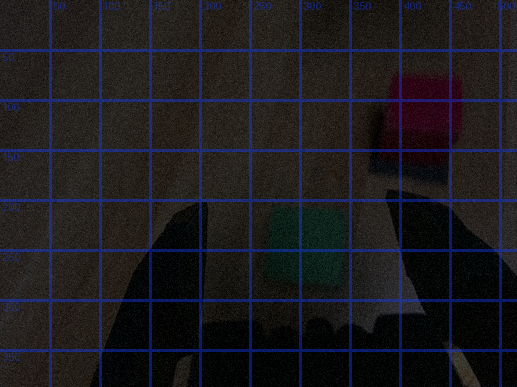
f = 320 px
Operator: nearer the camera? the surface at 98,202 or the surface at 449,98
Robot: The surface at 449,98.
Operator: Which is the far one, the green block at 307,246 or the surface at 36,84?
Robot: The surface at 36,84.
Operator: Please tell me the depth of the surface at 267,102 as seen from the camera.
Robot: 0.256 m.
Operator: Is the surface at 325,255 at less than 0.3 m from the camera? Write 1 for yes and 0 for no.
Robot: 1
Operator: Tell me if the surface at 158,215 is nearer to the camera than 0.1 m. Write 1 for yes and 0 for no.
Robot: 0
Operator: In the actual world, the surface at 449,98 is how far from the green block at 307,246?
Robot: 0.120 m.
